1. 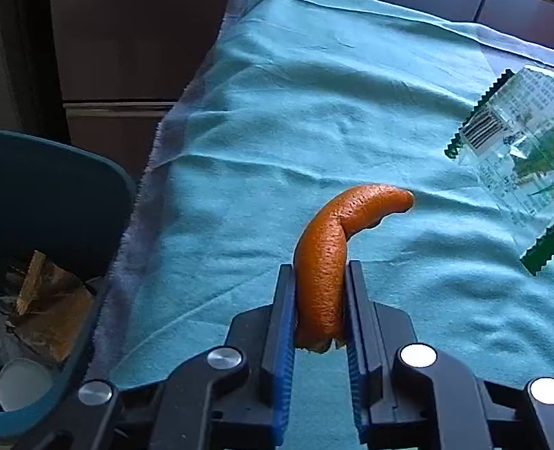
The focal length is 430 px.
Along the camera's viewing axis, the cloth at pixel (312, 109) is 25.6 cm out.
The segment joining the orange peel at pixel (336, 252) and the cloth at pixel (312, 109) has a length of 15.4 cm.
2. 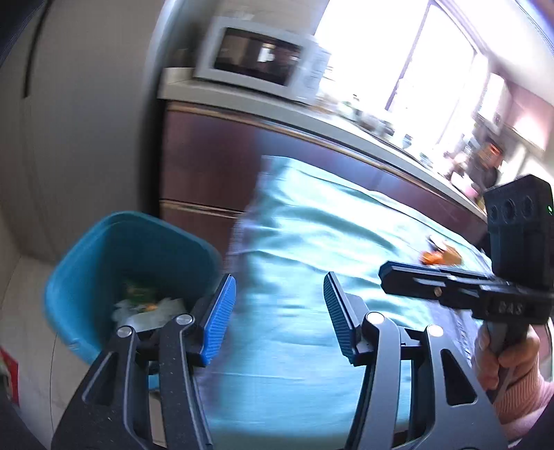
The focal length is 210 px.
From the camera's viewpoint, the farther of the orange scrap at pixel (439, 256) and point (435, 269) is the orange scrap at pixel (439, 256).
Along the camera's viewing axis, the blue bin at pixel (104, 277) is 23.5 cm out.
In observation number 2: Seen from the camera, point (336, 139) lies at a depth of 60.0 cm.
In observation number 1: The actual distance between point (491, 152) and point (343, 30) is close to 23.5 cm.
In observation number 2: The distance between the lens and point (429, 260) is 30.6 cm.
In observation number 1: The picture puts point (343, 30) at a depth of 33.9 cm.
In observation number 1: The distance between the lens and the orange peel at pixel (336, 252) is 12.4 cm.
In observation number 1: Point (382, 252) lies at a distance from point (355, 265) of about 8.0 cm.
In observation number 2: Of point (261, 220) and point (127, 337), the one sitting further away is point (261, 220).
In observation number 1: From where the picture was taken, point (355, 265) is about 12.0 cm away.
